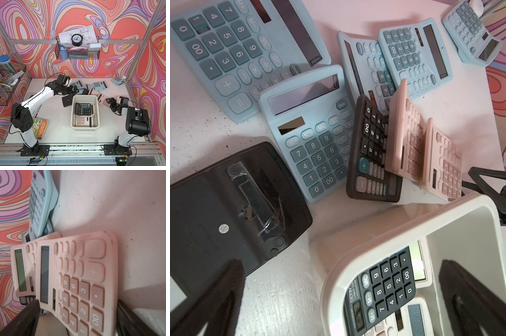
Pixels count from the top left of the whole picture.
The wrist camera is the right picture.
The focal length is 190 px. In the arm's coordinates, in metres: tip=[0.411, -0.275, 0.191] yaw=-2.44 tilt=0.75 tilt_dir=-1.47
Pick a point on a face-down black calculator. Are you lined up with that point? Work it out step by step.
Face-down black calculator: pixel (218, 209)
Going straight down, the gripper lands at: (293, 225)
Offset right in the image ≈ -0.077 m
Offset up in the image ≈ 0.021 m
Image right, in the arm's axes = (cos(yaw), sin(yaw)) = (cos(-2.44), sin(-2.44)) = (-0.764, -0.645)
Image up, in the arm's axes = (-sin(yaw), cos(yaw)) = (0.645, -0.764)
Move = offset right × image right + offset up × image up = -0.077 × (-0.764, -0.645) + 0.021 × (0.645, -0.764) = (0.072, 0.034) m
Goal = tip + move = (0.411, -0.275) + (0.072, 0.034) = (0.483, -0.241) m
Length of the move = √(0.072² + 0.034²) = 0.080 m
Lined up (within 0.02 m)? 0.080 ≥ 0.02, so no
